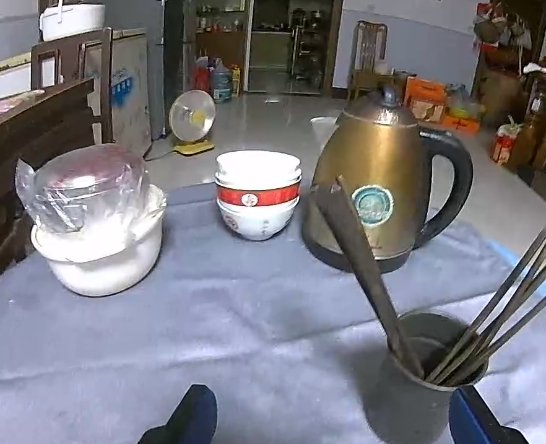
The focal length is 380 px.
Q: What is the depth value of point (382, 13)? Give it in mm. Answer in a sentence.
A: Along the camera's viewing axis, point (382, 13) is 3896 millimeters out.
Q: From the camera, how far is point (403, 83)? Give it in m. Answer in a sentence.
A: The range from the camera to point (403, 83) is 3.973 meters.
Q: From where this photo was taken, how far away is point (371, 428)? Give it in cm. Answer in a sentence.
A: The camera sees point (371, 428) at a depth of 28.8 centimeters.
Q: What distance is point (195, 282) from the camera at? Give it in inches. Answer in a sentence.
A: In this image, the depth of point (195, 282) is roughly 18.1 inches.
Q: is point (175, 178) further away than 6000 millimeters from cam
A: nope
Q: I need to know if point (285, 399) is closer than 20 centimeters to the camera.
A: nope
